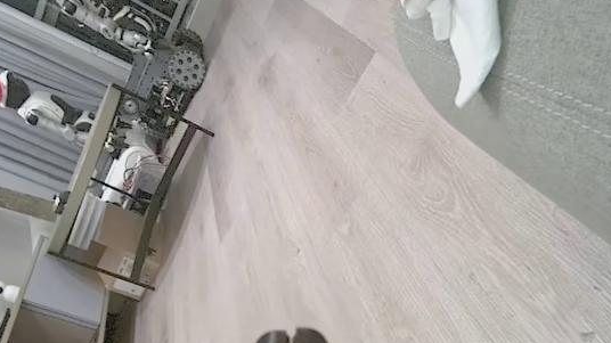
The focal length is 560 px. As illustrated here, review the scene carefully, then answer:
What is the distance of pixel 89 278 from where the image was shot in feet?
8.139

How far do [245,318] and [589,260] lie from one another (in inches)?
36.77

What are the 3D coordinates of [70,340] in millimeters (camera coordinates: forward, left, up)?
(2248, 968, -694)

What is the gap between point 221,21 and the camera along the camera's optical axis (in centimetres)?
335.9

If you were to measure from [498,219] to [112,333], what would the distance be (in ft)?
8.214

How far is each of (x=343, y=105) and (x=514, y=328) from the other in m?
0.808

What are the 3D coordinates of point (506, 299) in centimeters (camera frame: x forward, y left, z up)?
(68.7, -24.5, -15.6)

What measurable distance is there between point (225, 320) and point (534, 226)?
1.011 m

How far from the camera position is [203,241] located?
2.024m

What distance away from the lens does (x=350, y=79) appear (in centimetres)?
140.1

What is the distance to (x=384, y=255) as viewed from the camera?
95.7 centimetres

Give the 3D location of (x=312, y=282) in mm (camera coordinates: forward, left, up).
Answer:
(1154, -17, -229)

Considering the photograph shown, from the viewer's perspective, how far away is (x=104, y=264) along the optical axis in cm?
237.0

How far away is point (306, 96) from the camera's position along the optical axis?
5.401 feet

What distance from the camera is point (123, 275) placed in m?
2.354

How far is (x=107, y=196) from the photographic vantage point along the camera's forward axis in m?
2.753

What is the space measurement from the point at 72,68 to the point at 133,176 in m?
1.068
